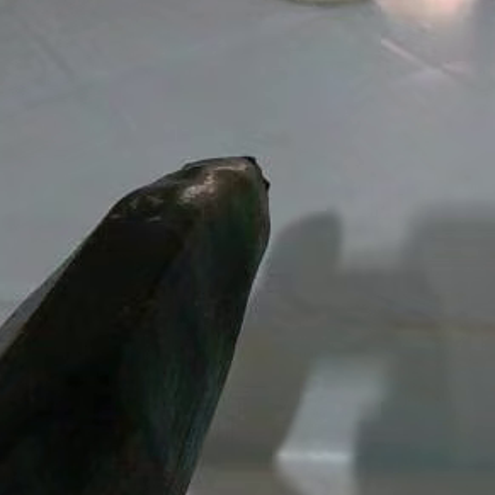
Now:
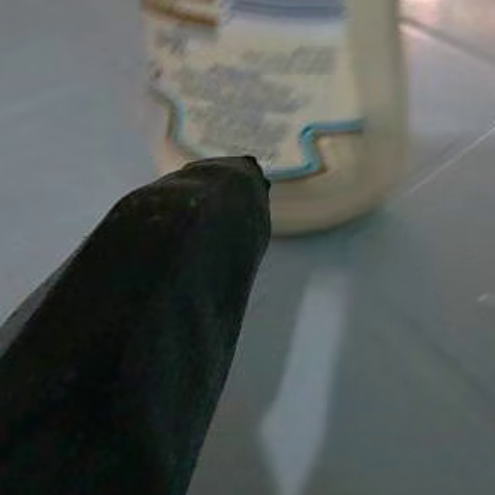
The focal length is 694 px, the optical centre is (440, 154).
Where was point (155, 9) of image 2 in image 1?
out of view
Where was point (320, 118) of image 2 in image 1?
out of view
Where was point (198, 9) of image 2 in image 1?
out of view
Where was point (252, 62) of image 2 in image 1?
out of view
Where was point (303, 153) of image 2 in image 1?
out of view
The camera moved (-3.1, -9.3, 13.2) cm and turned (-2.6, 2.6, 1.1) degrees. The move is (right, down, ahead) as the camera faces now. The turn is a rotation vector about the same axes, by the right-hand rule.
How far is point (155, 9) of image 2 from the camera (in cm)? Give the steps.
Match in image 1: out of view, so can't triangulate
Estimated depth ≈ 12.8 cm
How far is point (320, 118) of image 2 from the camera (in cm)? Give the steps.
Match in image 1: out of view, so can't triangulate
Estimated depth ≈ 13.4 cm
